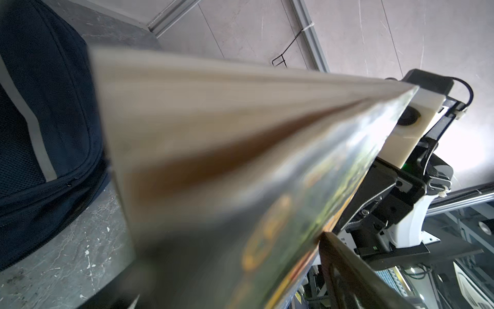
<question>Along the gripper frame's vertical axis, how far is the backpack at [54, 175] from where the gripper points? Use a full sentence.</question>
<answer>For the arm to point straight at the backpack at [54, 175], its up/down shift in the gripper's frame is 0.022 metres down.</answer>
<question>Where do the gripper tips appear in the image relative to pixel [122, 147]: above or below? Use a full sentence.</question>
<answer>In the image, the gripper tips are below pixel [122, 147].</answer>
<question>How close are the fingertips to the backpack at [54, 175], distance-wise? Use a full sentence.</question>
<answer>From the fingertips, the distance to the backpack comes to 0.235 metres.</answer>
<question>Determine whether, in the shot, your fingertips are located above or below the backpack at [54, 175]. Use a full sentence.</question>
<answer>In the shot, the fingertips are below the backpack at [54, 175].</answer>
